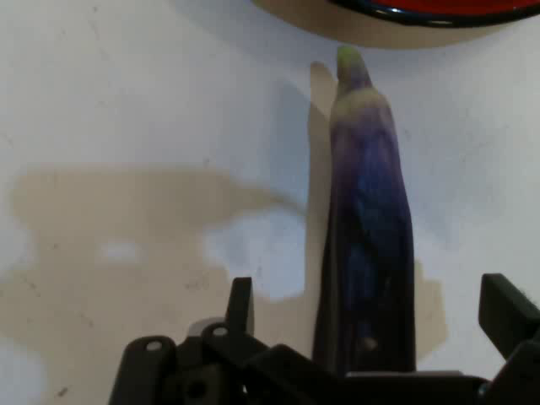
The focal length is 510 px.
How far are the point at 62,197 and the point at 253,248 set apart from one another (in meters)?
0.086

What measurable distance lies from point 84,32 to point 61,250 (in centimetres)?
9.6

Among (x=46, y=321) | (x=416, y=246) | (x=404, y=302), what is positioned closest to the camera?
(x=404, y=302)

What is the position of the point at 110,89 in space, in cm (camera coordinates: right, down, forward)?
(-7.1, -5.0, 22.6)

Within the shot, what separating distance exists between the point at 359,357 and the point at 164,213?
0.102 m

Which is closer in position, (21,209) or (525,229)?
(21,209)

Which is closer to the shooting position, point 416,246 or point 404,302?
point 404,302

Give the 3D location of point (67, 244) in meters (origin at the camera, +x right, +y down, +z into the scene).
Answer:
(-0.087, 0.018, 0.220)

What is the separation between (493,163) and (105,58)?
18.5 centimetres

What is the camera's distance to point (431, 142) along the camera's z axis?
0.241 m

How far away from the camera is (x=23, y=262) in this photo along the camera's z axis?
218 mm

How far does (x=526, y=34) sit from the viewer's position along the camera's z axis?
0.251 meters

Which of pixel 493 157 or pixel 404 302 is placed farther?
pixel 493 157

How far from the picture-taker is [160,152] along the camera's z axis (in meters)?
0.227

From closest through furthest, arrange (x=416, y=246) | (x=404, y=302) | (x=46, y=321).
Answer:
(x=404, y=302)
(x=46, y=321)
(x=416, y=246)

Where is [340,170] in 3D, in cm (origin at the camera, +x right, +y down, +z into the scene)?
(2.9, -1.3, 20.9)

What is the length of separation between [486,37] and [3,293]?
9.75 inches

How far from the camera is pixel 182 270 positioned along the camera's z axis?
0.738 feet

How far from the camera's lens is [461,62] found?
245 mm

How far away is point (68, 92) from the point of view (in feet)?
0.736

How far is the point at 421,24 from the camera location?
0.207 metres

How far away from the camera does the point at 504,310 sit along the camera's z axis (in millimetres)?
148
